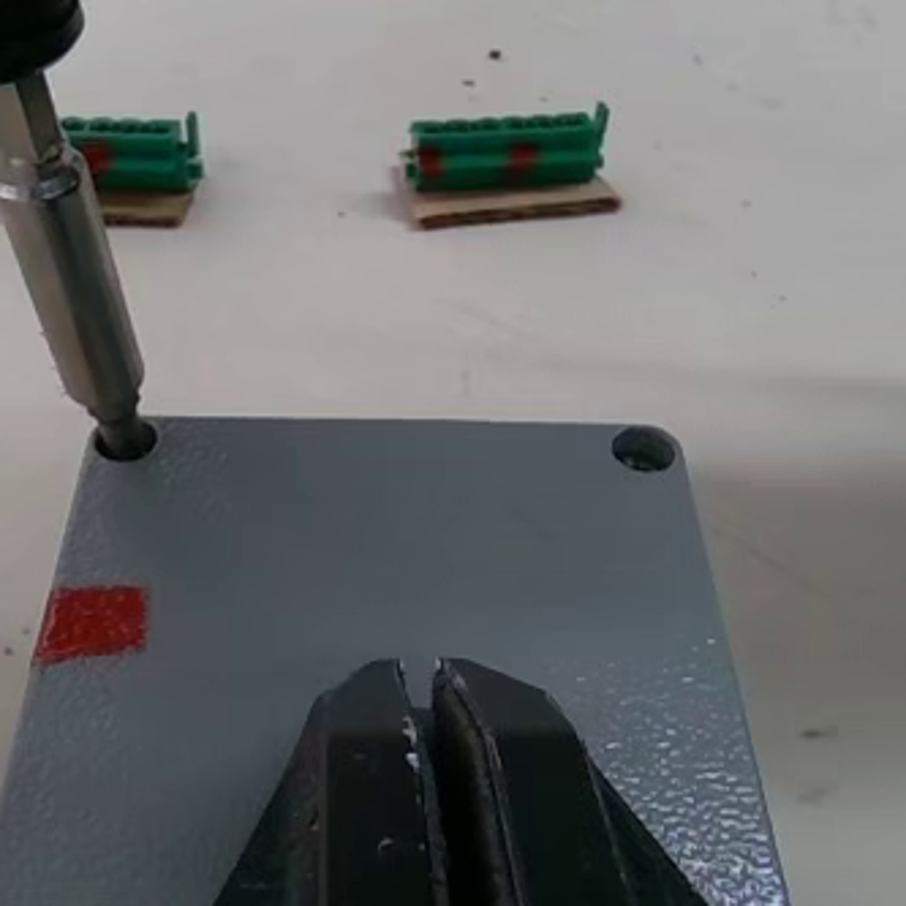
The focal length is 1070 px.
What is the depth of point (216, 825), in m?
0.097
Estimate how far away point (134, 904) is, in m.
0.094
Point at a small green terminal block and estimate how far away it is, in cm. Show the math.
Location: (542, 148)
Endpoints: (504, 118), (510, 186)
Size in the image = sqrt((510 - 504)**2 + (186 - 118)**2) = 68 px
Physical size ~ 1.6 cm
Depth = focal length * physical size / size in the image = 1070 * 1.6 / 68 = 25.2 cm
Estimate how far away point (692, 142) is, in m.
0.284
